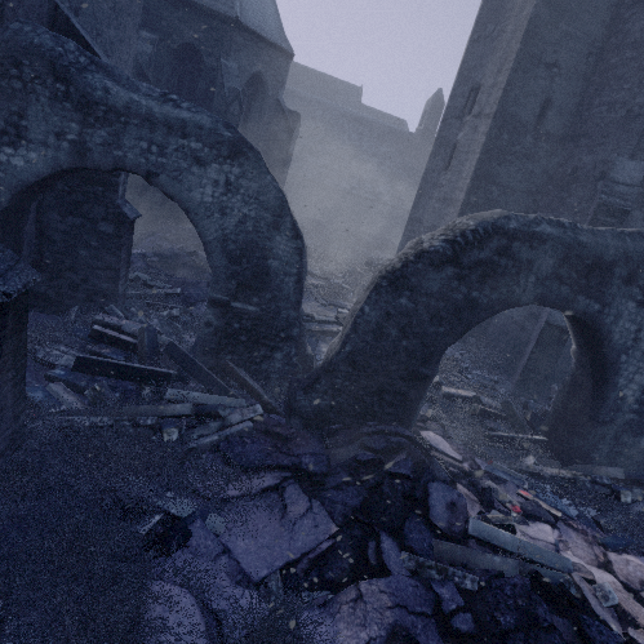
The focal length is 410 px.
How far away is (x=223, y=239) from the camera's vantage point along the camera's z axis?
6.15 metres

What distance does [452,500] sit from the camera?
5.05 meters

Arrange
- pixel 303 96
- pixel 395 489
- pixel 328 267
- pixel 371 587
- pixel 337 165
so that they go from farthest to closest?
pixel 303 96
pixel 337 165
pixel 328 267
pixel 395 489
pixel 371 587

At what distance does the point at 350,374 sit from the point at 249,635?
324cm

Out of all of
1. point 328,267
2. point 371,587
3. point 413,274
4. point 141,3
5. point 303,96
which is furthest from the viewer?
point 303,96

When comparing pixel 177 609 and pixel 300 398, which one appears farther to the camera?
pixel 300 398

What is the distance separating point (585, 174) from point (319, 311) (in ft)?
26.2

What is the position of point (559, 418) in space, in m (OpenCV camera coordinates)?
(4.29, 1.73, 7.23)

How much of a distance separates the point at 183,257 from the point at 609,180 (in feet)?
34.2

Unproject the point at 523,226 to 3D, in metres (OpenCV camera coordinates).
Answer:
(2.76, -1.31, 5.42)

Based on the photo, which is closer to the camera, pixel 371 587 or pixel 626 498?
pixel 371 587

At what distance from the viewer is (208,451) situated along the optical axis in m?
5.29

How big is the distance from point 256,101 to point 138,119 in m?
12.0

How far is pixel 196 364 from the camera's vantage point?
21.5ft

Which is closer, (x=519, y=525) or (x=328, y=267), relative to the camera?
(x=519, y=525)

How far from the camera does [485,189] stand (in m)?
11.3

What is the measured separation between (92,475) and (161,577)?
1.36 m

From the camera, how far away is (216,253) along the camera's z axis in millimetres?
6206

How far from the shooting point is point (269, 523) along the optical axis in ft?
14.9

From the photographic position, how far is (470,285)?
557cm

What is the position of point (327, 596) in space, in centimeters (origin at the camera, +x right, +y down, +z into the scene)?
(6, 260, 402)

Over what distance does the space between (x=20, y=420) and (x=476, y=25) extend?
601 inches

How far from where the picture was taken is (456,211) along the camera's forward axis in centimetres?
1154
